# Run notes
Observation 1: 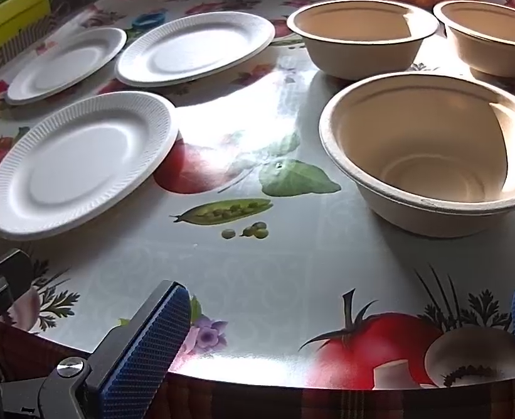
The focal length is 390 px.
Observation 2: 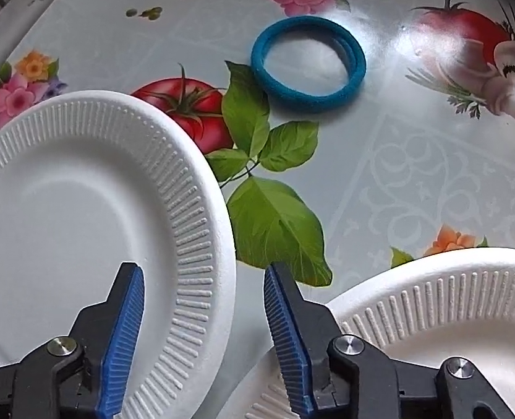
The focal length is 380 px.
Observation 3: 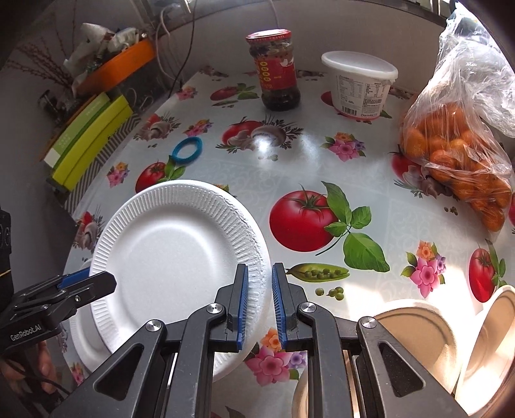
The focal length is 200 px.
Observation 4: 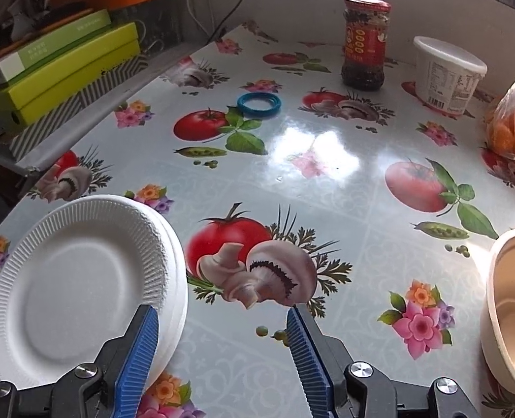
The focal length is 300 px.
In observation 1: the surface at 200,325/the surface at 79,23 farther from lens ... surface at 79,23
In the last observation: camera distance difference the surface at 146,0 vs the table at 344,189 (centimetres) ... 19.8
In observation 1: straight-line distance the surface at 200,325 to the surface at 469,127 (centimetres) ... 19.8
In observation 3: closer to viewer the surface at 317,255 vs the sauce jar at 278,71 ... surface at 317,255
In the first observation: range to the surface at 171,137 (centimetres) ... 26.8
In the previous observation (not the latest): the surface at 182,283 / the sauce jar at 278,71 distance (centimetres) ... 29.2
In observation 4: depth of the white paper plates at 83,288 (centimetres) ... 18.9
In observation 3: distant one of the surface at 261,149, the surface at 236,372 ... surface at 261,149
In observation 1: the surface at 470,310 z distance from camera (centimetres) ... 15.4
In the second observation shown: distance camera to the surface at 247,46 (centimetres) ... 18.4
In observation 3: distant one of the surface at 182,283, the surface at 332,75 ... surface at 332,75
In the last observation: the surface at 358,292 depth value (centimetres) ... 19.7
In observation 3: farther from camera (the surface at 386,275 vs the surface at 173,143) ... surface at 173,143
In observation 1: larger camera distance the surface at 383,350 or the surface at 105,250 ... surface at 105,250
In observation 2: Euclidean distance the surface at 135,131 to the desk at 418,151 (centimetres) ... 11.9
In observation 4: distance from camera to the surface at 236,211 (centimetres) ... 25.2
